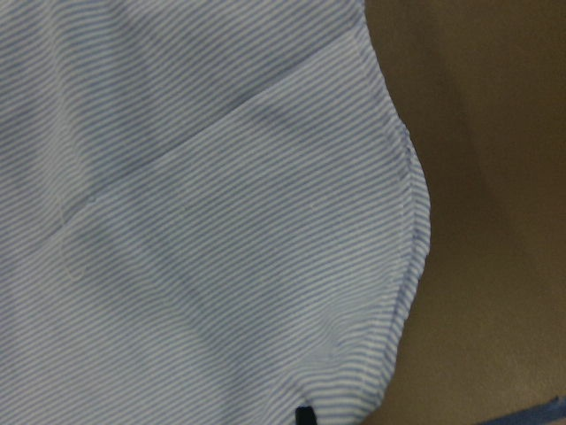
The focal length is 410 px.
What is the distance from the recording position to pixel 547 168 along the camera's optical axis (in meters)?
0.174

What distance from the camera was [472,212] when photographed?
179 millimetres

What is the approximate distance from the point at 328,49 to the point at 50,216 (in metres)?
0.147

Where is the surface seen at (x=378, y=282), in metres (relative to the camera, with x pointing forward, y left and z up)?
(0.163, -0.038, -0.028)

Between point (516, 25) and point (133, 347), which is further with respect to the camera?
point (133, 347)

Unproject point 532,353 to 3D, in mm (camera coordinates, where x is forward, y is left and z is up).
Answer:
(185, -113, -65)

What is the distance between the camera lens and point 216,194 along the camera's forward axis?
17.9cm

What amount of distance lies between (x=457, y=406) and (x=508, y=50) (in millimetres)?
160

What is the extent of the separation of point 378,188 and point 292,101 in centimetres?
5.1

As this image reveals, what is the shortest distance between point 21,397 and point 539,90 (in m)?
0.275

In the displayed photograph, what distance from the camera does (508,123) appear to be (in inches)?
6.78

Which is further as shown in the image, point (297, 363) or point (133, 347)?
point (133, 347)

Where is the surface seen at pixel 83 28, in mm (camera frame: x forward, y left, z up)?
(175, 86, 78)

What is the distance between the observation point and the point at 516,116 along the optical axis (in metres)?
0.172

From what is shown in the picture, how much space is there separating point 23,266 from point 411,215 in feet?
0.595

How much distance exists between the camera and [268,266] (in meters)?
0.180

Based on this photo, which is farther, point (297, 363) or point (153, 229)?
point (153, 229)

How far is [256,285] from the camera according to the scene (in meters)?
0.181

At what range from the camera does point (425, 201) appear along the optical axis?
165 mm

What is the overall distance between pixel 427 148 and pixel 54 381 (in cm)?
20.6

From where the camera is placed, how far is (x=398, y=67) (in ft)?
0.563
